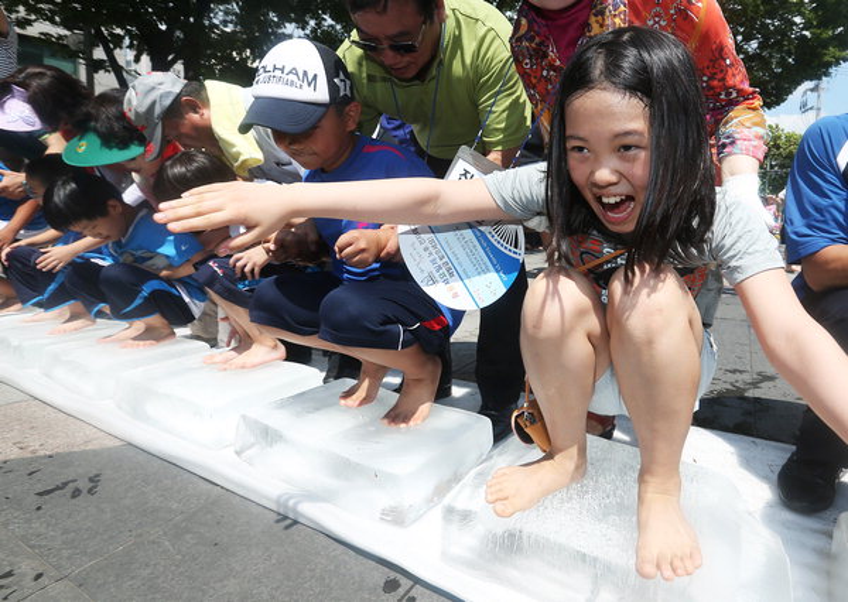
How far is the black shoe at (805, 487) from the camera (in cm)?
132.4
